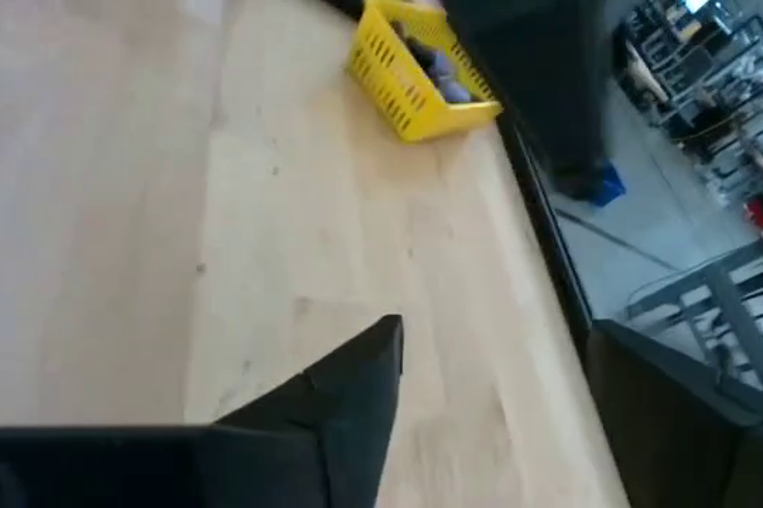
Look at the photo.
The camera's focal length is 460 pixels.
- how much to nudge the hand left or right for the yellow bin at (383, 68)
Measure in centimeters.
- 6.2cm left
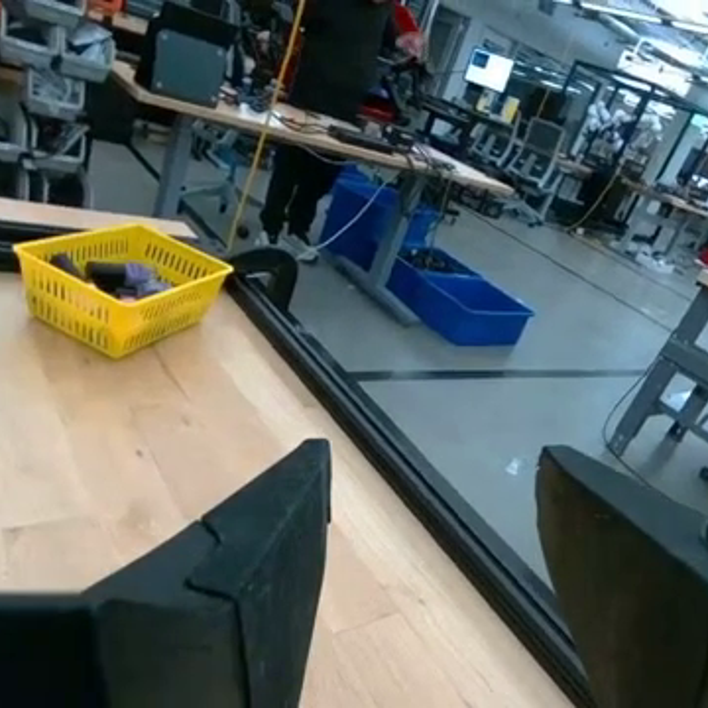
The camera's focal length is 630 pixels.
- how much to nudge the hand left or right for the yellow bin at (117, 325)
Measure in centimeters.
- 20.0cm left
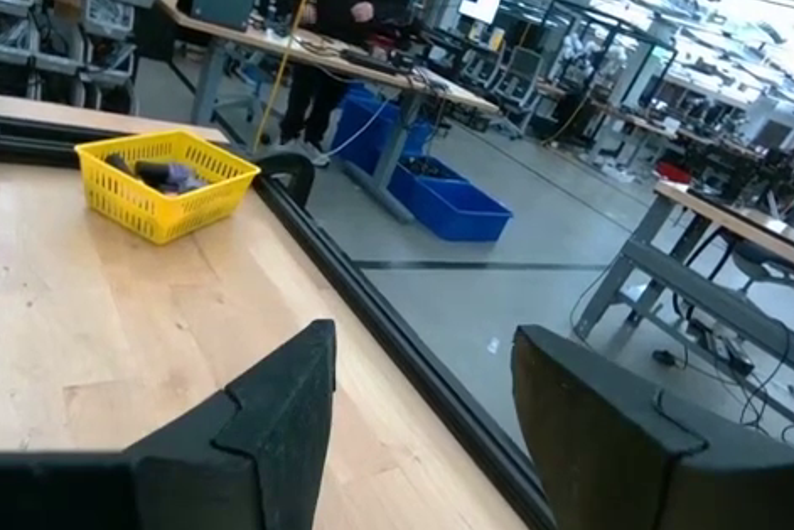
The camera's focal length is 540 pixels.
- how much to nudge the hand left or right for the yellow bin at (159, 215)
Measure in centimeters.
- 19.6cm left
